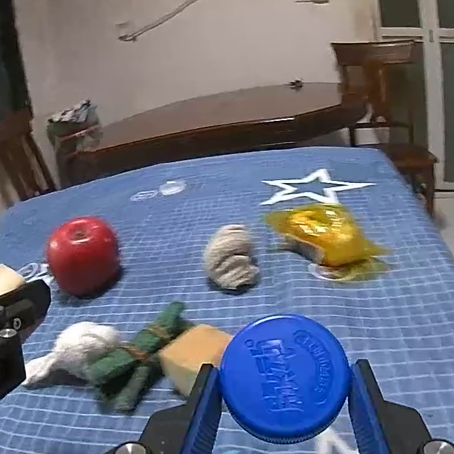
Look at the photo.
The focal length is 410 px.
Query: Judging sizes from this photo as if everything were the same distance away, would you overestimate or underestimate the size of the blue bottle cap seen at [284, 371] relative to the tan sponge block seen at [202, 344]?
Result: overestimate
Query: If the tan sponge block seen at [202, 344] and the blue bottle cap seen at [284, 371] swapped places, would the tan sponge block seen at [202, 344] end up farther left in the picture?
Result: no
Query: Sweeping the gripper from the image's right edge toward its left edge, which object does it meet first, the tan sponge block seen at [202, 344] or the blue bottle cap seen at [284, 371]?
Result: the blue bottle cap
